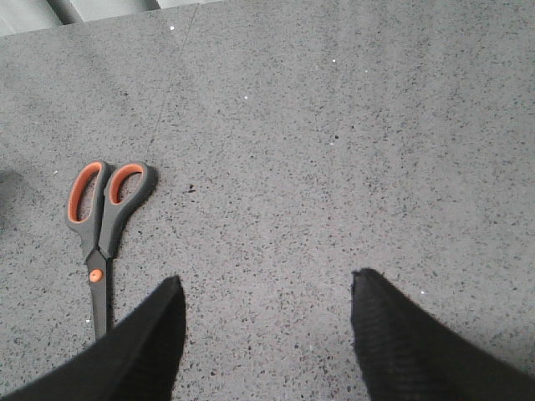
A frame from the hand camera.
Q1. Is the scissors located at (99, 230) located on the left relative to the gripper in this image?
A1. Yes.

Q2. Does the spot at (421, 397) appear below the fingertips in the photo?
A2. Yes.

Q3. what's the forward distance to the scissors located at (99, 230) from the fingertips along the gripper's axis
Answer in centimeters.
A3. About 21.1 centimeters.

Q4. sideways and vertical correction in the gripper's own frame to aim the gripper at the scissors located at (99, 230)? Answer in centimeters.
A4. Left by 13.9 centimeters, down by 7.8 centimeters.

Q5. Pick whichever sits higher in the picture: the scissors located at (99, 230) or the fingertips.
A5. The scissors located at (99, 230).

